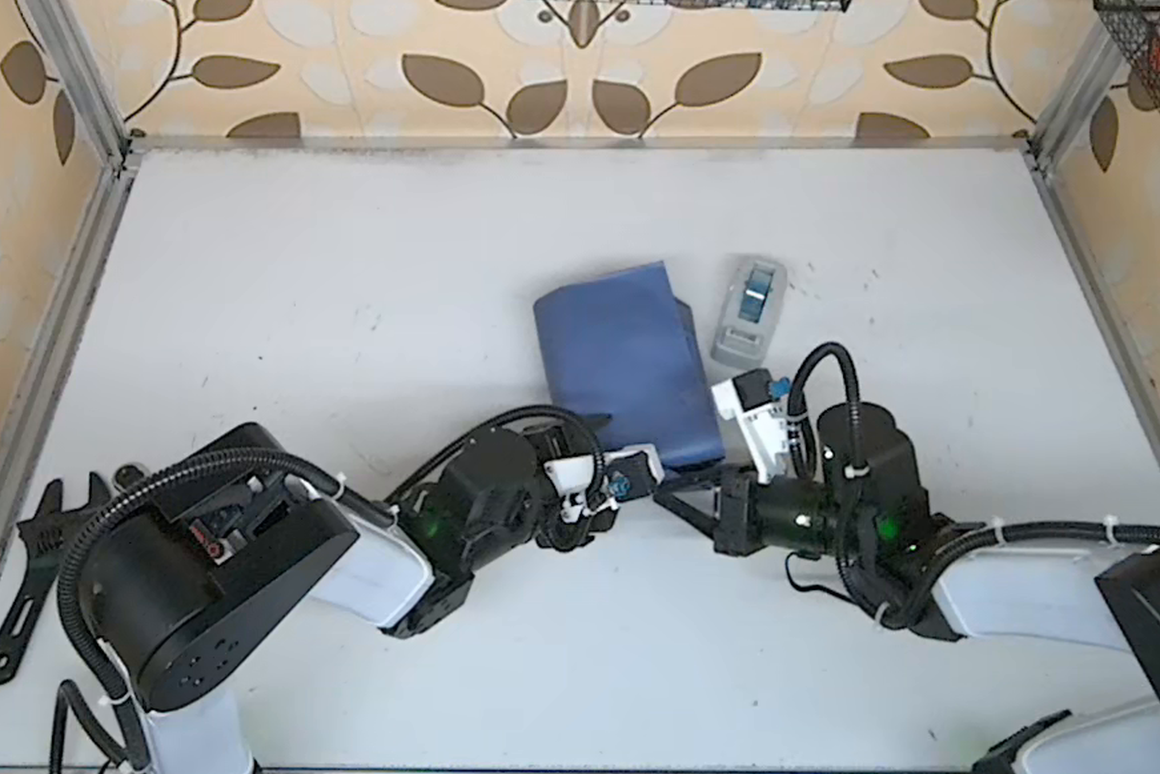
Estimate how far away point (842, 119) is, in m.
1.232
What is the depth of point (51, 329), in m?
1.119
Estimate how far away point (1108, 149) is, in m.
1.153
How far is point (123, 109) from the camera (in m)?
1.249
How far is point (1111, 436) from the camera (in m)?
0.983
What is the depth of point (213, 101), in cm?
122.3
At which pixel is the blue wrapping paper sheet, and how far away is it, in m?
(625, 351), 0.953 m
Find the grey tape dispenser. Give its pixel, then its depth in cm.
(754, 303), 102.0 cm
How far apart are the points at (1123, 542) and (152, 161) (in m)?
1.088
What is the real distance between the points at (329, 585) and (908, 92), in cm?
96.3
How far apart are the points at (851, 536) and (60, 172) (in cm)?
94.8
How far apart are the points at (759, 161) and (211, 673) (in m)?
0.913
